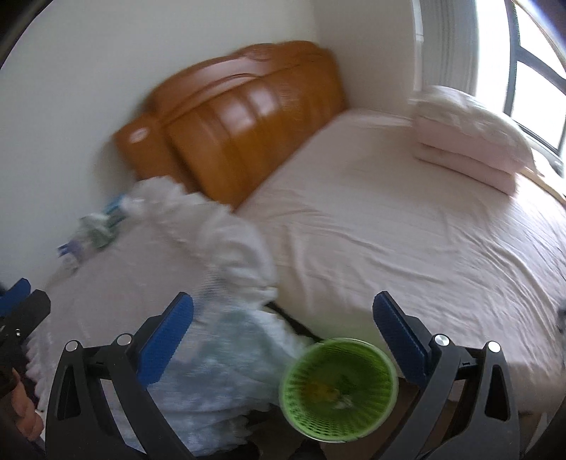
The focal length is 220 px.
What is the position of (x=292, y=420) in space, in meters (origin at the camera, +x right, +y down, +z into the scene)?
(0.024, 0.422, 0.357)

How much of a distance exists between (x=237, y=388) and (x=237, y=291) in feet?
0.95

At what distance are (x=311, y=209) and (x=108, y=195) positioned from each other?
74.6cm

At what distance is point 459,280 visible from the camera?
503 mm

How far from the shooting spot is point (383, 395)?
0.38 m

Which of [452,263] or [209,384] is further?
[452,263]

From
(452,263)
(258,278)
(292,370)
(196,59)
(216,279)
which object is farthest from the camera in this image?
(196,59)

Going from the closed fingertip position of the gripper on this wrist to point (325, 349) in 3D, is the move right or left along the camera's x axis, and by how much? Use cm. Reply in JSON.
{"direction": "right", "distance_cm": 11.1}

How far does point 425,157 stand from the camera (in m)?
0.87

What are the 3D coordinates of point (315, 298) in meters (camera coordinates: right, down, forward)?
(0.094, 0.183, 0.592)

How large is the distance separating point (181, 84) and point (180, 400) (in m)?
0.89

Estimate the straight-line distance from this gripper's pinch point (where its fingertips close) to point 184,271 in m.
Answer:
0.24

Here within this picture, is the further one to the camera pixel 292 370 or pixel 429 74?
pixel 429 74

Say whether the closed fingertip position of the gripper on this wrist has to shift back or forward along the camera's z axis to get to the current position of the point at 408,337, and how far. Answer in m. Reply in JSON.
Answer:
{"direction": "back", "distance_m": 0.058}

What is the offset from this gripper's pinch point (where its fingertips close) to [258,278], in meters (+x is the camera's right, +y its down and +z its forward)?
(-0.038, 0.036, 0.213)

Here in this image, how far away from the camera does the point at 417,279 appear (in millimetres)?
545

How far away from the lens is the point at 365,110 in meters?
1.36

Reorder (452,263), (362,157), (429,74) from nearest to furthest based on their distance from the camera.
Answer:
(452,263) < (362,157) < (429,74)

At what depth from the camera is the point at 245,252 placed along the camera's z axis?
33.0 cm

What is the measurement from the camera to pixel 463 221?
0.63m

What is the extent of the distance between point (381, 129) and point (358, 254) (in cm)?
93.2

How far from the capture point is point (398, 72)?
1.04 meters

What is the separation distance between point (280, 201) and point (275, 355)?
1.870 ft

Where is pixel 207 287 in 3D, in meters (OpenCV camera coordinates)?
(-0.109, 0.080, 0.301)

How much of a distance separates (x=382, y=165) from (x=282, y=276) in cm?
70.3

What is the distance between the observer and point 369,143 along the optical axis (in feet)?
3.42
